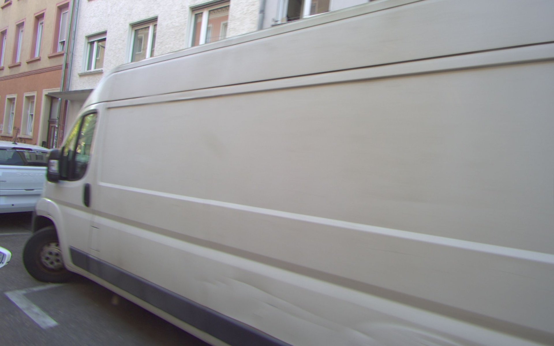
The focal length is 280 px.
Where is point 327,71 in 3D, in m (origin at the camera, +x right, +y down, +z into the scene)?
(0.22, -0.46, 1.24)

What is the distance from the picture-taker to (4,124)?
46.5ft

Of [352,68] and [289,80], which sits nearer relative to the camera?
[352,68]

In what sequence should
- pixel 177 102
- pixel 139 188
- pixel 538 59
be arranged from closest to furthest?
pixel 538 59
pixel 177 102
pixel 139 188

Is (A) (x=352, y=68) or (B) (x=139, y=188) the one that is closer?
(A) (x=352, y=68)

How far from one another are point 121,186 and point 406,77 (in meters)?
2.28

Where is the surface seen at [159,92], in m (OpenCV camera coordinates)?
(-0.93, -0.66, 2.23)

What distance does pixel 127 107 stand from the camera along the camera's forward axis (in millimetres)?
2460

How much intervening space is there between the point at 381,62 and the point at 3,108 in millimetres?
19670

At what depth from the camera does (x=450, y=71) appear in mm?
1005

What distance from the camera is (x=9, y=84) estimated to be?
46.1 ft

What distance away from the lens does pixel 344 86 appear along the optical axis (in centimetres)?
126

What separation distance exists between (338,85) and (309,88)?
0.43ft

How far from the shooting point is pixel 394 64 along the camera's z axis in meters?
1.11

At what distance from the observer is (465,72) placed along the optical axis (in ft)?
3.90

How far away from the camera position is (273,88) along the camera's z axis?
1540 mm

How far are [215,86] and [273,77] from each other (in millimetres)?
558

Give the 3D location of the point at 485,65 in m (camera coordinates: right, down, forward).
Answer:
(0.83, -0.44, 1.14)

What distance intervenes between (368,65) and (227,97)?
3.18 feet

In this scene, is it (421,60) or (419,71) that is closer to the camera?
(421,60)

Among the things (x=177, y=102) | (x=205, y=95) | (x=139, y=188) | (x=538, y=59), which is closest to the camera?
(x=538, y=59)

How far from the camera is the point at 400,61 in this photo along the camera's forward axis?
1.08 m

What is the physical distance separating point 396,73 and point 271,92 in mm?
650
